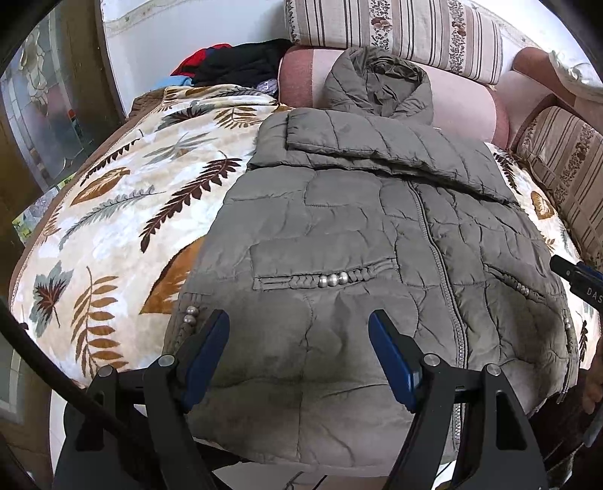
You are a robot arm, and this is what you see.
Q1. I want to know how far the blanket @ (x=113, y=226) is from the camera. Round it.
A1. 28 cm

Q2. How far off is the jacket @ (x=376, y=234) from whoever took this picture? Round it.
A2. 24 cm

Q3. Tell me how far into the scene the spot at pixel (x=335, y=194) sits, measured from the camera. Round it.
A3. 28 cm

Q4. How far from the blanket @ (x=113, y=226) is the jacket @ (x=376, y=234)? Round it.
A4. 39 cm

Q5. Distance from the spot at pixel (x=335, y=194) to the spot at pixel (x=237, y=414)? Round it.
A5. 26 cm

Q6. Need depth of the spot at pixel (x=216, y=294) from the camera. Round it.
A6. 20 cm

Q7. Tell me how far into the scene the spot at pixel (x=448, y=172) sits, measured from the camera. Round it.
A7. 29 cm

